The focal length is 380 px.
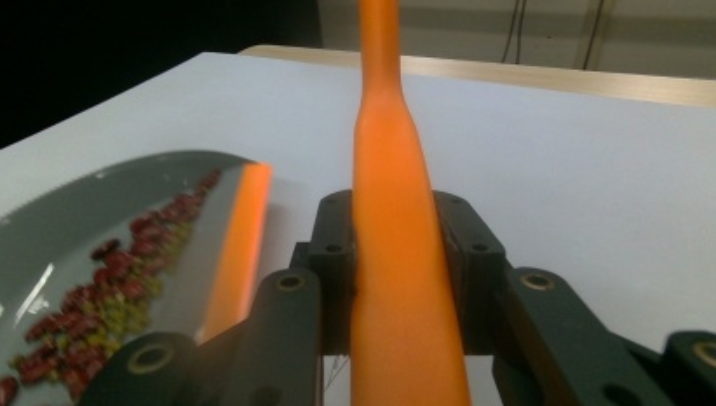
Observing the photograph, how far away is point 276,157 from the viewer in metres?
0.309

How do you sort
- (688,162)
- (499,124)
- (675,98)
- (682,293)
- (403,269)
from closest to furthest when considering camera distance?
(403,269) < (682,293) < (688,162) < (499,124) < (675,98)

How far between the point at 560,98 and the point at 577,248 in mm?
175

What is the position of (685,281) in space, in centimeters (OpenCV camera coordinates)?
(15.4, 3.7, 17.8)

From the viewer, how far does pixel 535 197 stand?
0.234m

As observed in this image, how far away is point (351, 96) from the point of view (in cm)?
37.8

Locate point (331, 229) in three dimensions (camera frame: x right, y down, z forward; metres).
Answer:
(-0.006, 0.006, 0.088)

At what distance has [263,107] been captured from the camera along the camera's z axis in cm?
38.7

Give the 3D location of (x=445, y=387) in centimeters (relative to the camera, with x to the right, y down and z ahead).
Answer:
(1.5, 3.3, 6.7)

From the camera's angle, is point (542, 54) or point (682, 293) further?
point (542, 54)

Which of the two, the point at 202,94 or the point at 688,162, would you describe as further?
the point at 202,94

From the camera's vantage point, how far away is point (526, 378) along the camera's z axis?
0.064 m

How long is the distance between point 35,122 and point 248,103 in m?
0.514

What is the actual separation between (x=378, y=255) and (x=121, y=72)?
87.7 centimetres

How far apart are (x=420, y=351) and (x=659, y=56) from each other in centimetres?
145.4

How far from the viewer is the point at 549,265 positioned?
0.636 feet

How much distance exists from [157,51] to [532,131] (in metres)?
0.824

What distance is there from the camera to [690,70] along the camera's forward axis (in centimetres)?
109.9

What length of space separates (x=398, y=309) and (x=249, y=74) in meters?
0.456

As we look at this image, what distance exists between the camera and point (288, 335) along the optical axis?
0.057m

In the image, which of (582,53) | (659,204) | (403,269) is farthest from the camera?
(582,53)

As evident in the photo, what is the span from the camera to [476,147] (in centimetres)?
28.3

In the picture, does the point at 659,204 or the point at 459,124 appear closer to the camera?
the point at 659,204
